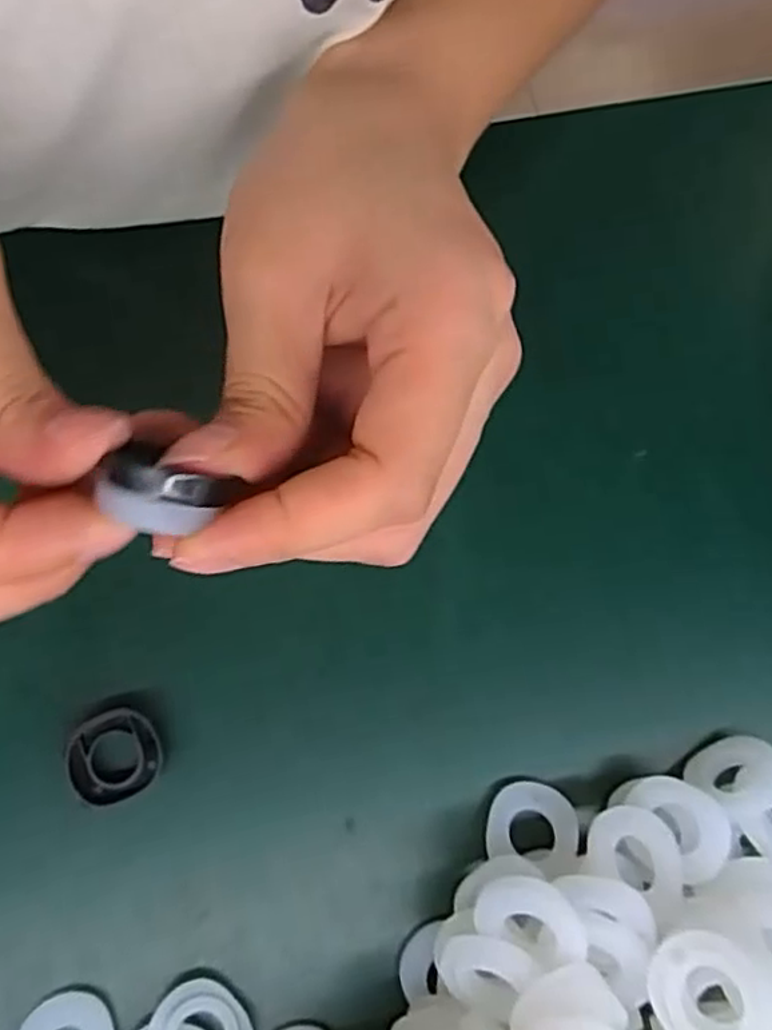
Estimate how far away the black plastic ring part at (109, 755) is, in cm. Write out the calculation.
Opposite edges: (112, 704), (112, 805)
Actual size ≈ 2.9 cm
Size in pixels = 805 - 704 = 101 px
Focal length ≈ 830 px
Distance from the camera = focal length * actual size / size in pixels = 830 * 2.9 / 101 = 23.8 cm
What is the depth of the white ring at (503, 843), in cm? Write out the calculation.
Opposite edges: (546, 785), (547, 876)
Actual size ≈ 2.6 cm
Size in pixels = sqrt((547 - 546)^2 + (876 - 785)^2) = 91 px
Distance from the camera = focal length * actual size / size in pixels = 830 * 2.6 / 91 = 23.7 cm
